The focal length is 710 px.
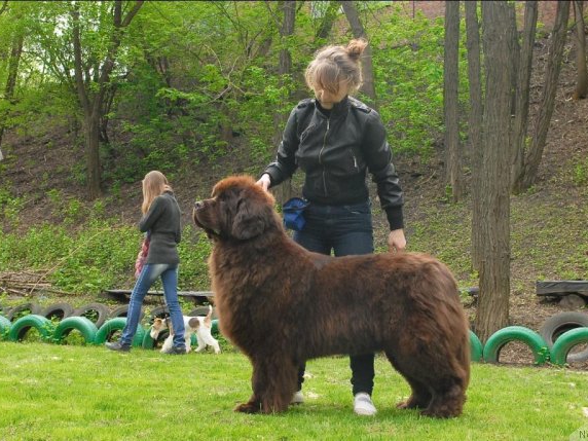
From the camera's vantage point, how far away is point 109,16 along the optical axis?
20.6 metres

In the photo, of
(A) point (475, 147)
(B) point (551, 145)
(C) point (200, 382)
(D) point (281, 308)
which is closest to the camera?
(D) point (281, 308)

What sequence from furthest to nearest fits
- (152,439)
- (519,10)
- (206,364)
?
(519,10)
(206,364)
(152,439)

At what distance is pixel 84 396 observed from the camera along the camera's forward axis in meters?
5.59

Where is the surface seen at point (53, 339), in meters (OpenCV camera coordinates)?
(-3.30, 1.64, 9.78)

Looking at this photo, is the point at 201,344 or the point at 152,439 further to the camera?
the point at 201,344

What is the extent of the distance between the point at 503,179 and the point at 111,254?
11.5m

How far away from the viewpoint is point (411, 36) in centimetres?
1890

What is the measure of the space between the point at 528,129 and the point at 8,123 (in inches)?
644

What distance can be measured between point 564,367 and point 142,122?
60.4 ft

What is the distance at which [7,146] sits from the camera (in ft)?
94.6

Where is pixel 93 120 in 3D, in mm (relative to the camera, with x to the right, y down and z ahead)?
(-6404, -3177, 22647)

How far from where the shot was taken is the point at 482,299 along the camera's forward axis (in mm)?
9134

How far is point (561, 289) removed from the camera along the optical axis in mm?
10423

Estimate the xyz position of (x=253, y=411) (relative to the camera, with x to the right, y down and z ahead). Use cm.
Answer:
(-28, 132, 489)

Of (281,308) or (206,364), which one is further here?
(206,364)

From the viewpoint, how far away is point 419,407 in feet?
16.4

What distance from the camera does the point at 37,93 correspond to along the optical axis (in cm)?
2314

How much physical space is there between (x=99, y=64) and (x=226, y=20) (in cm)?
539

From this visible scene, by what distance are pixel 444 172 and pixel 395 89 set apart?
8.26 ft

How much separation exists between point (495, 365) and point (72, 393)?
15.3 feet

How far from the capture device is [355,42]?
511cm

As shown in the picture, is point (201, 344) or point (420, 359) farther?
point (201, 344)
